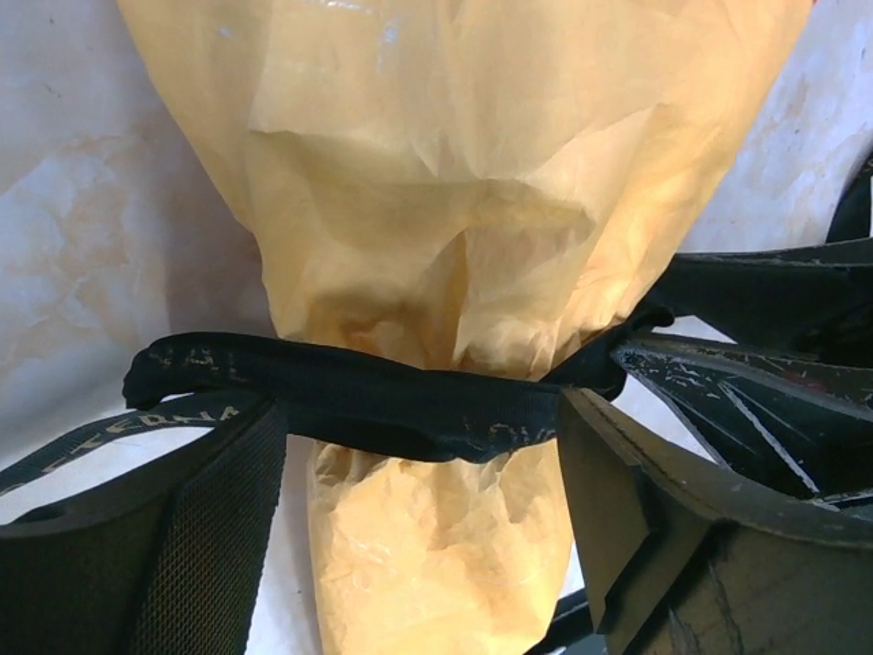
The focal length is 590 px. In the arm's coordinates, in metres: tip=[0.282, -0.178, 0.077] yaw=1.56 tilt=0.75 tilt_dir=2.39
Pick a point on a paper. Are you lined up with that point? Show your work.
Paper: pixel (468, 150)
Spot straight below the gripper: (428, 404)
Gap right in the picture ≈ -0.004 m
Gap up in the picture ≈ 0.062 m
Picture right, in the arm's axes = (cos(yaw), sin(yaw)) = (cos(1.56), sin(1.56)) = (0.011, 1.000)
Picture up, in the arm's axes = (-sin(yaw), cos(yaw)) = (-1.000, 0.011)
Move = gap right × picture right + gap up × picture up = -0.004 × (0.011, 1.000) + 0.062 × (-1.000, 0.011) = (-0.062, -0.003) m
Target = tip + move = (0.282, -0.178) + (-0.062, -0.003) = (0.220, -0.181) m
Distance to move = √((-0.062)² + (-0.003)²) = 0.062 m
Lined up (within 0.02 m)? 0.062 ≥ 0.02, so no
